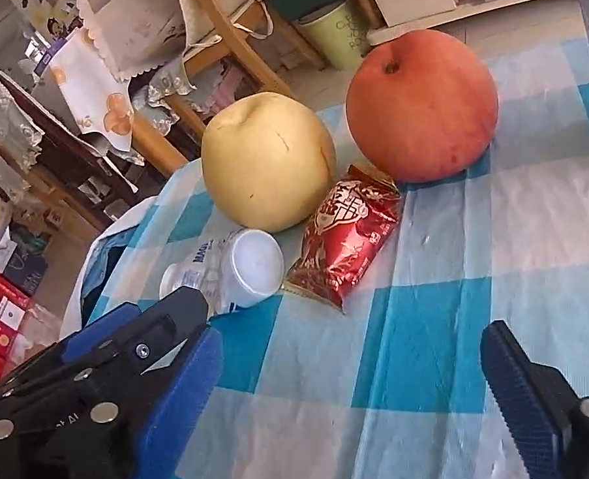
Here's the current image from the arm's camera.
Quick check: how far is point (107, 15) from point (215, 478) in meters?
That's roughly 1.368 meters.

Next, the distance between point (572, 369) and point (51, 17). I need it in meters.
About 2.920 meters.

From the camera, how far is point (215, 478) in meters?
I'd estimate 0.171 meters.

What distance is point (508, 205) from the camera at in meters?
Approximately 0.160 meters.

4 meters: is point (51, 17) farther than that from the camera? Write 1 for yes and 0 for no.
0

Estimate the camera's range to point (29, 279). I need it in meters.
Point (29, 279) sits about 2.673 meters away.

